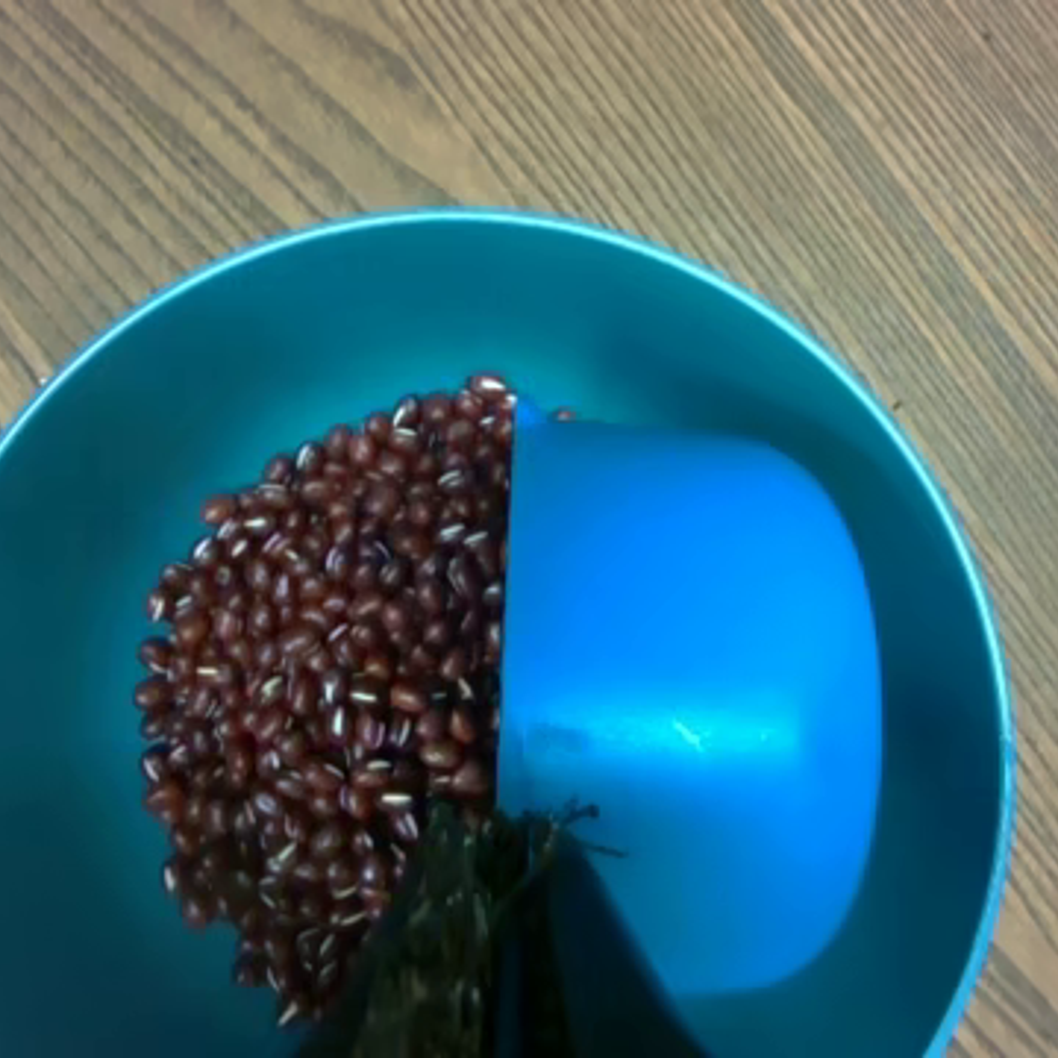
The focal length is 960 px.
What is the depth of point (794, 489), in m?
0.125
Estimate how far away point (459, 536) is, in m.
0.190
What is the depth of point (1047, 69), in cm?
26.3
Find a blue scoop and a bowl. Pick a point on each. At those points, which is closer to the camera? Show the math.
Blue scoop: pixel (689, 627), depth ~ 10.9 cm
Bowl: pixel (348, 318), depth ~ 16.6 cm
Compare the depths: 10.9 < 16.6
Answer: blue scoop
